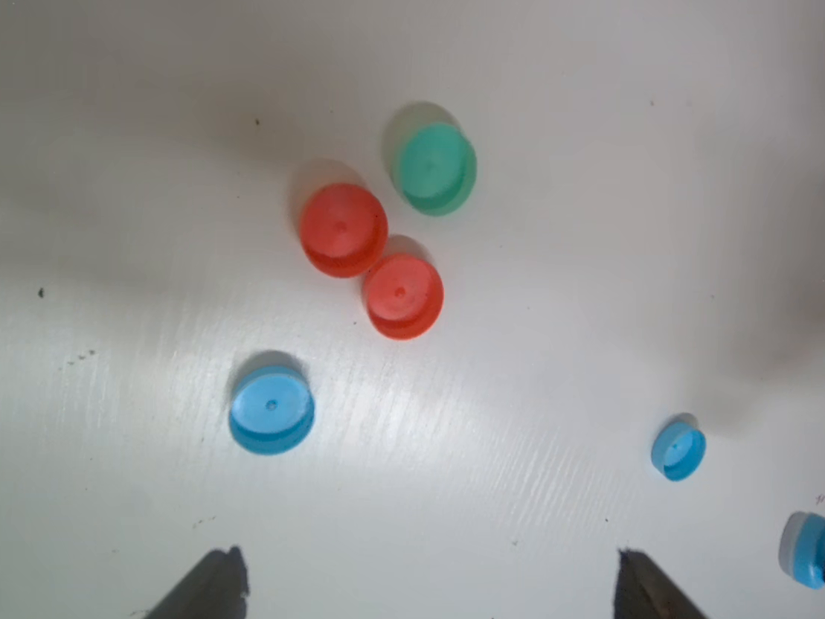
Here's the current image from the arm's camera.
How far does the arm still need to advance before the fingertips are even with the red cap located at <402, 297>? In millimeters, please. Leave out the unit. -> 85
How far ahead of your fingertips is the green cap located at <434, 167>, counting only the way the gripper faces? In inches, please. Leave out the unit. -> 3.8
